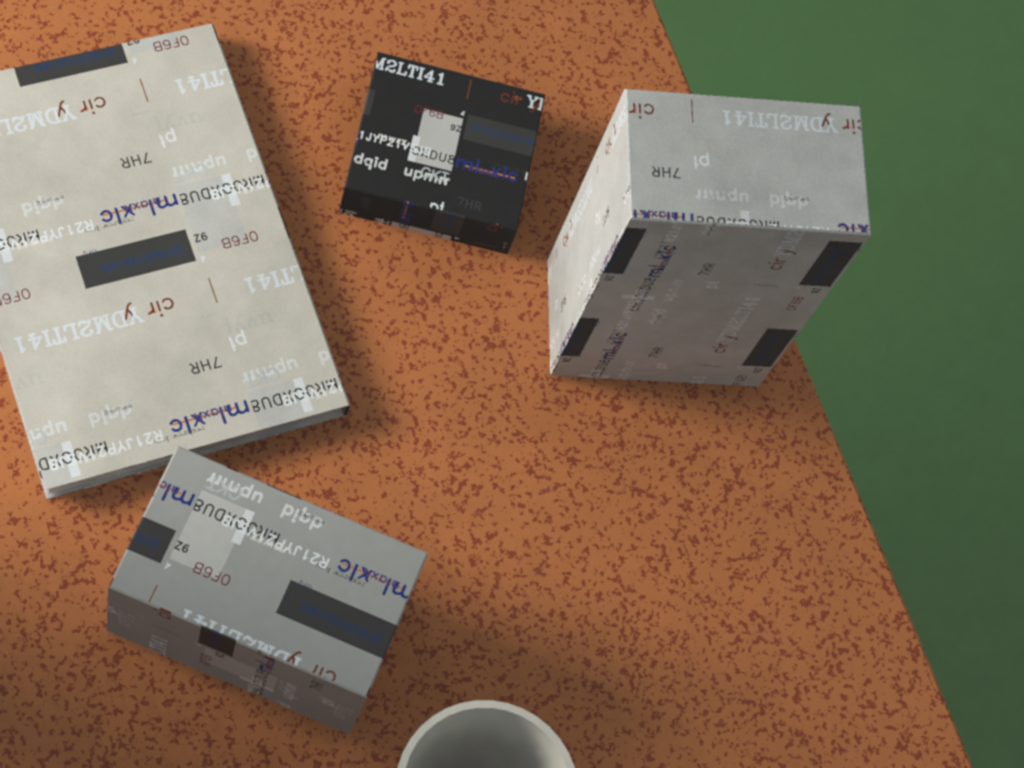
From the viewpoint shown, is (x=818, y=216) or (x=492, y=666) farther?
(x=492, y=666)

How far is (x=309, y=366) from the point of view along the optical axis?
1035mm

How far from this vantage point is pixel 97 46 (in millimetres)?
1093

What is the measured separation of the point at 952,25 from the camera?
7.101ft

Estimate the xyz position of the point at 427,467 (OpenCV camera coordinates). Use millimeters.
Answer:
(-39, 39, 1041)

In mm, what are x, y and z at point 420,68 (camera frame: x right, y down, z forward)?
(-45, -154, 1088)

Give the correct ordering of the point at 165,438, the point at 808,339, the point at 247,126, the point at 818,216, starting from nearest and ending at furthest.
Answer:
the point at 818,216, the point at 165,438, the point at 247,126, the point at 808,339

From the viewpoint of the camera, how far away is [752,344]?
103.8 centimetres

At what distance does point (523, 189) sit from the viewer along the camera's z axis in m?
1.073

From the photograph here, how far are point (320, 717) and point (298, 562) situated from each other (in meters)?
0.081

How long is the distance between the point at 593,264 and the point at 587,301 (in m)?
0.018

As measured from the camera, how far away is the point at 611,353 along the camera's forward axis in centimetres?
104.5

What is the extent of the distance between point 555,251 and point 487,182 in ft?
0.152

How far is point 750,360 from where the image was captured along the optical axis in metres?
1.056

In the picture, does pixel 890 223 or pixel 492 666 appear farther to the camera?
pixel 890 223

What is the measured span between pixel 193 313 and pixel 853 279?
43.57 inches

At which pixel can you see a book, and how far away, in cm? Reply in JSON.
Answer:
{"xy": [147, 266], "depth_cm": 103.9}

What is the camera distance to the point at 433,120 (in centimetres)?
107.8
